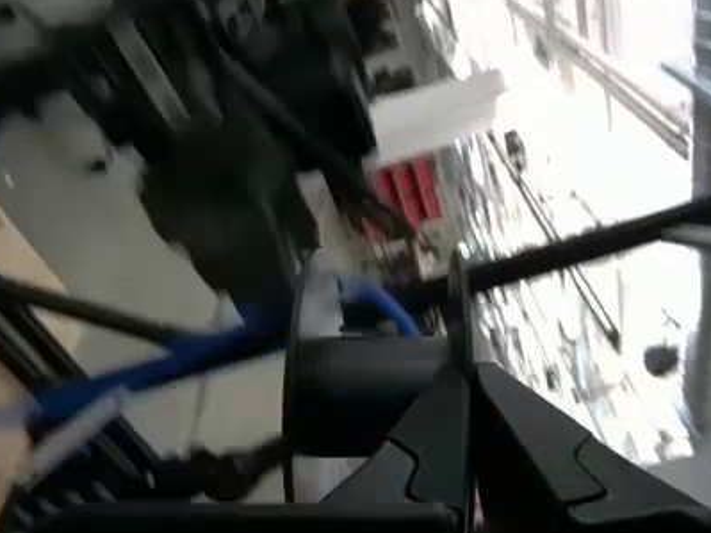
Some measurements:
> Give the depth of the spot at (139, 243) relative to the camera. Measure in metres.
About 3.07m.
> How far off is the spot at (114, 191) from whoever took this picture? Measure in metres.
About 3.01m.
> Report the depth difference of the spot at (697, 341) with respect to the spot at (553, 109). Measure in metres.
About -1.74m.
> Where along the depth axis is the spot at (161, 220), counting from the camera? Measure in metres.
About 0.25m.
